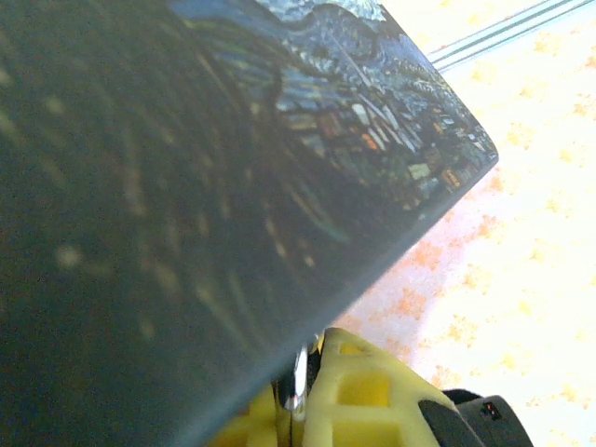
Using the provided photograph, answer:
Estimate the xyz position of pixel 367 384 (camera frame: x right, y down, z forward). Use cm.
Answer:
(1.4, 3.1, 7.1)

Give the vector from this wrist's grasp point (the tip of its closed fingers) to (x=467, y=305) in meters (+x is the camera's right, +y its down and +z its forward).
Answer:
(0.305, 0.109, 0.549)

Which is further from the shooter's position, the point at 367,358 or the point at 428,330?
the point at 428,330

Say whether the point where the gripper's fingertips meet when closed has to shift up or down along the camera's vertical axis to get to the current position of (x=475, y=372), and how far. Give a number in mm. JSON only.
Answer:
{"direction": "down", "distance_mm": 219}

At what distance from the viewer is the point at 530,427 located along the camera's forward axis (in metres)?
0.588

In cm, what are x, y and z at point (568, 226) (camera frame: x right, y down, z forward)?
(47.8, 0.4, 63.0)

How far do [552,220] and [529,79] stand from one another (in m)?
0.274

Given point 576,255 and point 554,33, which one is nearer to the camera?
point 576,255

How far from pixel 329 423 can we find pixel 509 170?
2.422 ft

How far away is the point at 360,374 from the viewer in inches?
2.83

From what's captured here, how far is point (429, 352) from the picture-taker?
2.102 feet

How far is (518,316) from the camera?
62.2 cm

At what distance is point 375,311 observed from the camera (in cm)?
67.4

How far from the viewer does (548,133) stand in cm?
66.6

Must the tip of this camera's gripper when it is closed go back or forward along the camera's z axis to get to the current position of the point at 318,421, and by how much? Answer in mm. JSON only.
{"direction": "back", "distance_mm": 36}

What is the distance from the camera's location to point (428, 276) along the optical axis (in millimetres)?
667

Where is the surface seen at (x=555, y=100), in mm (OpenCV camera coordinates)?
(487, -231, 674)

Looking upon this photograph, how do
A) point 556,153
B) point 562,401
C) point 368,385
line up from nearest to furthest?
point 368,385
point 562,401
point 556,153

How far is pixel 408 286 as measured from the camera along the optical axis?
2.202 ft

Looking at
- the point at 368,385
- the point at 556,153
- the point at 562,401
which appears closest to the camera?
the point at 368,385

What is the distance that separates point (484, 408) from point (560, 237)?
0.550 meters

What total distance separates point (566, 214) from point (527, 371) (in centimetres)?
27.7

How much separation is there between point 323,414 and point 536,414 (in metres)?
0.715

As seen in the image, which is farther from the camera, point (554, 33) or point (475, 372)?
point (554, 33)

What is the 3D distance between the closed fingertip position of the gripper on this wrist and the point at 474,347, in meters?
0.643

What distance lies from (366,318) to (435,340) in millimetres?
124

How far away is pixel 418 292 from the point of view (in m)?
0.664
